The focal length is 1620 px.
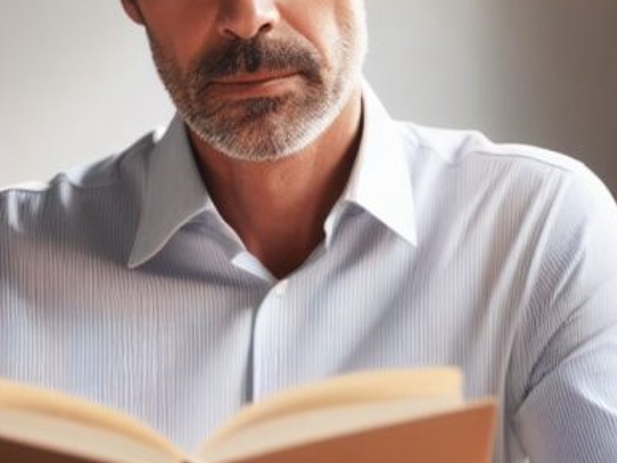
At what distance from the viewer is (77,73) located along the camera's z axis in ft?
18.9

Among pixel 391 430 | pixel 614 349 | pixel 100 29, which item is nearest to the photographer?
pixel 391 430

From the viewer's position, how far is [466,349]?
56.7 inches

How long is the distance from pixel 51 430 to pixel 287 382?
50 centimetres

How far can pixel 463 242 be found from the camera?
148 centimetres

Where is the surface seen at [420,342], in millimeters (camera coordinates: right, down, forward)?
(100, 99, 1443)

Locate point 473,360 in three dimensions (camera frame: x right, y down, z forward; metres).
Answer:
(0.15, 0.11, 1.43)

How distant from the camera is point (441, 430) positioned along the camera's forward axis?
94 centimetres

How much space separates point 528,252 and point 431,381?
1.60 feet

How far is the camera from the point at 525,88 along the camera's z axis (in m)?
5.84

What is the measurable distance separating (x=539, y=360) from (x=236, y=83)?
1.19 ft

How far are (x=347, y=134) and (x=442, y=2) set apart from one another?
4416mm

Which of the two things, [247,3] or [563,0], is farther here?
[563,0]

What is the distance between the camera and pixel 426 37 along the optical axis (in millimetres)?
5839

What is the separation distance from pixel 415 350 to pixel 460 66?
449 centimetres

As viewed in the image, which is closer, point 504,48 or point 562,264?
point 562,264

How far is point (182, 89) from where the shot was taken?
1.48m

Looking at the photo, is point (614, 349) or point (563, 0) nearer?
point (614, 349)

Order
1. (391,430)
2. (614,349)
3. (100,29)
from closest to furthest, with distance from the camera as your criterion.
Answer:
(391,430)
(614,349)
(100,29)

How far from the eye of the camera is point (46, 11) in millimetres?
5769

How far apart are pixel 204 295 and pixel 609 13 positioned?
15.1 feet

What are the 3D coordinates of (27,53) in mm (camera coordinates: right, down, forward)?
(-995, -631, 5759)

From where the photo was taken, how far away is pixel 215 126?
1.45 metres
